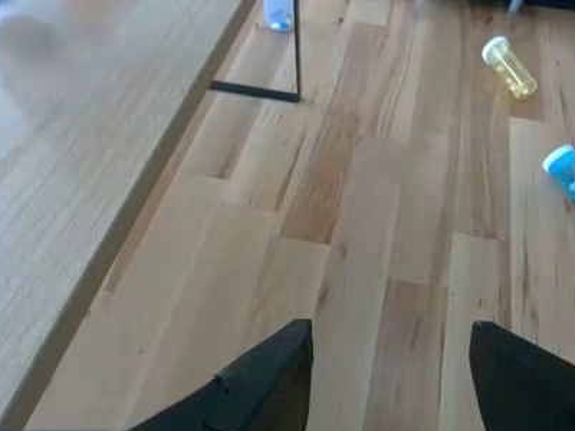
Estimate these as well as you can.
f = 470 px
Q: To slide the blue bottle at x=567, y=170 toward the centre of the photo, which side of it should I push, left or right?
A: right
Q: The blue bottle at x=567, y=170 sits toward which compass direction, west or east, if this photo was taken with the camera level and looking south?
A: west
Q: Reading the photo row by row from the top, which of the yellow bottle at x=500, y=58 or the blue bottle at x=567, y=170 would you reach first?
A: the yellow bottle
